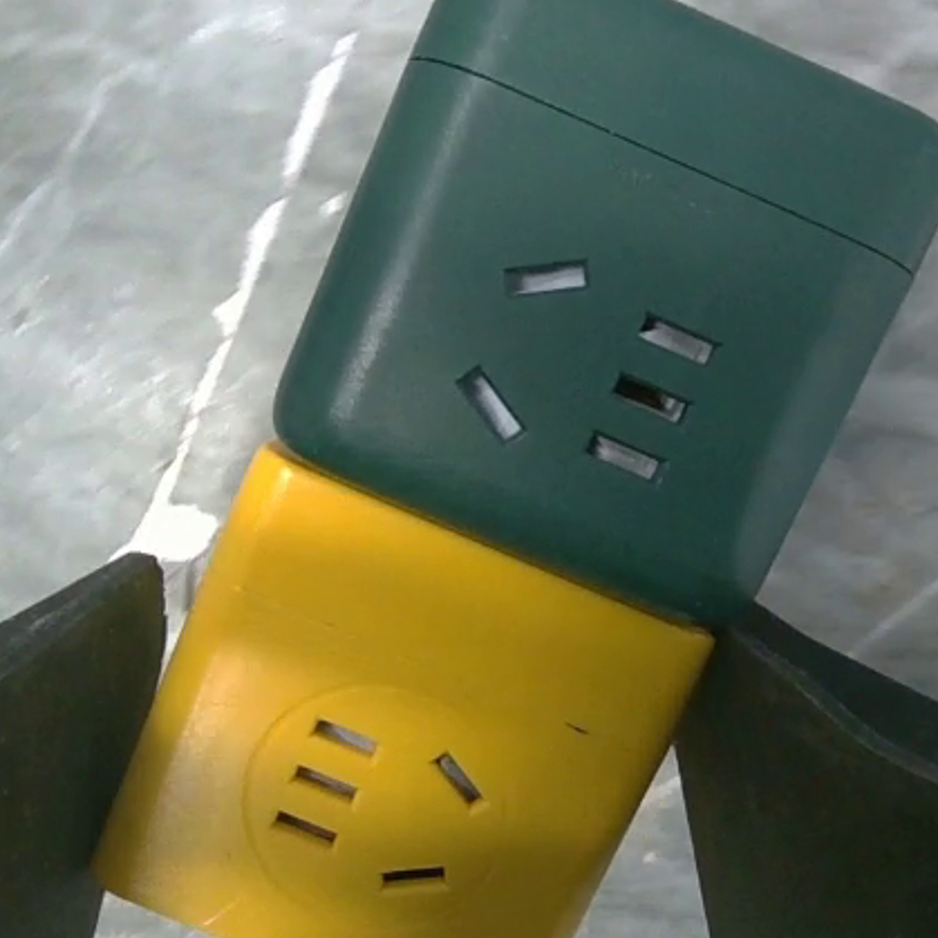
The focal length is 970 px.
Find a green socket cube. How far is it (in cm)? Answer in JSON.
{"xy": [641, 222], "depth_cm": 10.3}
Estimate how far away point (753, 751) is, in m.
0.092
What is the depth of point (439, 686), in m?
0.108
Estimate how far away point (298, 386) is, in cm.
10.7
